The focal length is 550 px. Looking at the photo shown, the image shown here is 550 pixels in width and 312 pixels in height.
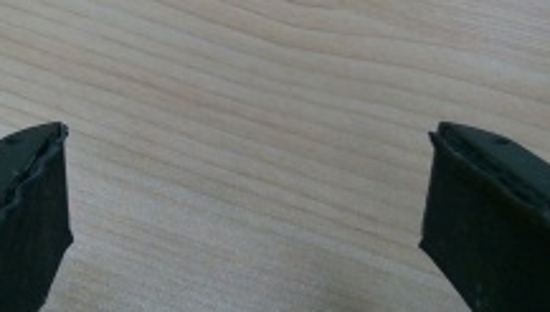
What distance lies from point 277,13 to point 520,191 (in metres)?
0.105

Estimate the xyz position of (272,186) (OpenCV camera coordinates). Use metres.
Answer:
(-0.001, 0.007, 0.137)

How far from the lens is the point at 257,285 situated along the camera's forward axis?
0.404 ft

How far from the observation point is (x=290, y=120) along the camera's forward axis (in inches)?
5.83

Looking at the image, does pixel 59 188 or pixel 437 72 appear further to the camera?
pixel 437 72

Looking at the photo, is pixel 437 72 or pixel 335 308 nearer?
pixel 335 308

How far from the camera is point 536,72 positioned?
0.573ft

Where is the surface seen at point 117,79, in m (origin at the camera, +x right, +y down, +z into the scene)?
(-0.042, -0.020, 0.144)

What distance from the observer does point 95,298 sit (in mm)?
114

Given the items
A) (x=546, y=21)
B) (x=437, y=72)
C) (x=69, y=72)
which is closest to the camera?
(x=69, y=72)

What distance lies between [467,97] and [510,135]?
0.015 m

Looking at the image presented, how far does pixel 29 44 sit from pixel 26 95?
0.018m

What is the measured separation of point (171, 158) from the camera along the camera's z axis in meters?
0.135

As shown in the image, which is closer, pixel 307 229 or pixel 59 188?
pixel 59 188

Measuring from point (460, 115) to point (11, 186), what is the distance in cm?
12.6

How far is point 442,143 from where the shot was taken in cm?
9.5

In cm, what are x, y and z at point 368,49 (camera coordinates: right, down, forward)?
(2.7, -3.2, 16.7)

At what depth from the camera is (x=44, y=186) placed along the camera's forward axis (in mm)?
78

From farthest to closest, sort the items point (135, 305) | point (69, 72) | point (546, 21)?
point (546, 21)
point (69, 72)
point (135, 305)

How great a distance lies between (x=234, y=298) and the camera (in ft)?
0.396

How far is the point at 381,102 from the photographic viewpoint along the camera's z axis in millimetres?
157

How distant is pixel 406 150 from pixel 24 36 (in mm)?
109

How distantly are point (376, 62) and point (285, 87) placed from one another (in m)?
0.030
